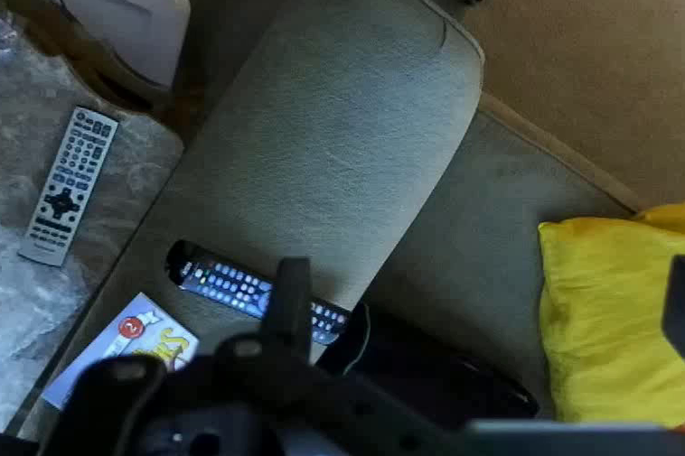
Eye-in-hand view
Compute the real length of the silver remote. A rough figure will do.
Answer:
Looks like 194 millimetres.
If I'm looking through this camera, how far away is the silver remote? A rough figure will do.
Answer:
The depth is 780 millimetres.
